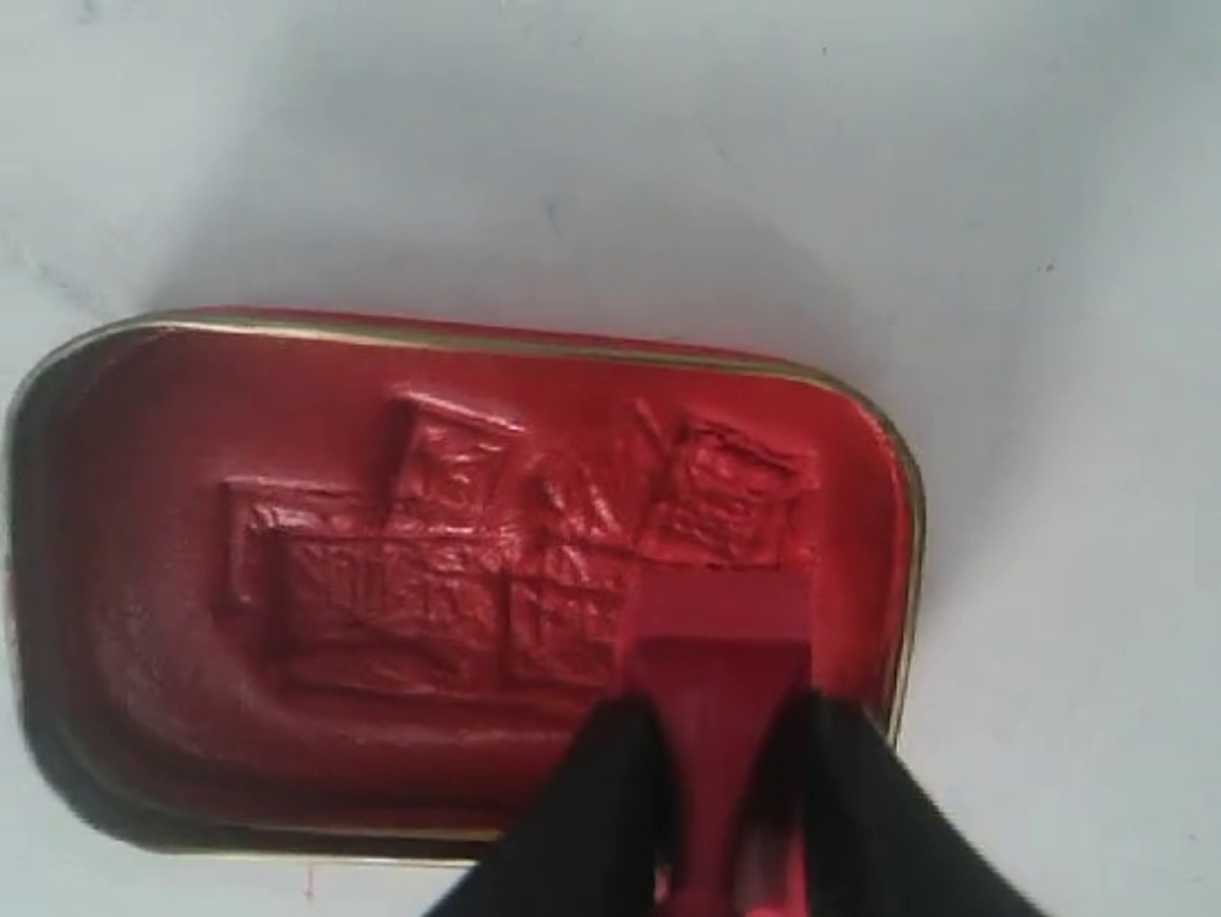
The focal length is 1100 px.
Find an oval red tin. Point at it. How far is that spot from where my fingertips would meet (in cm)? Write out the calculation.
Where the fingertips would meet: pixel (727, 780), depth ~ 12.0 cm
Oval red tin: pixel (135, 763), depth ~ 17.8 cm
Forward = object depth - fingertip depth = 17.8 - 12.0 = 5.8 cm
Right of the fingertips ~ -9.4 cm
Down from the fingertips ~ 1.2 cm
Total distance = sqrt(forward**2 + right**2 + down**2) = sqrt(5.8**2 + (-9.4)**2 + 1.2**2) = 11.1 cm
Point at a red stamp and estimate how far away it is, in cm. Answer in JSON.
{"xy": [721, 645], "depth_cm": 11.2}
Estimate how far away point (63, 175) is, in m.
0.169
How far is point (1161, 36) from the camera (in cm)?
17.4
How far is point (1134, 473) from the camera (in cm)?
19.0
